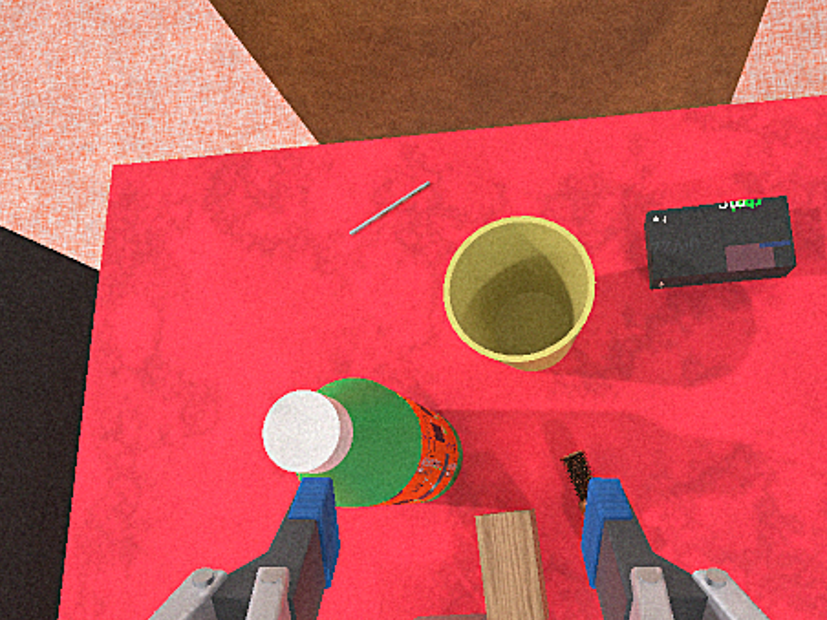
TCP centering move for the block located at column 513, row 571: Right 2.6 centimeters, down 12.5 centimeters
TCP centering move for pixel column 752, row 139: Right 17.6 centimeters, up 6.8 centimeters
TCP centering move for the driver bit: Left 4.7 centimeters, up 2.4 centimeters
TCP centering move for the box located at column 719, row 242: Right 14.4 centimeters, up 2.1 centimeters
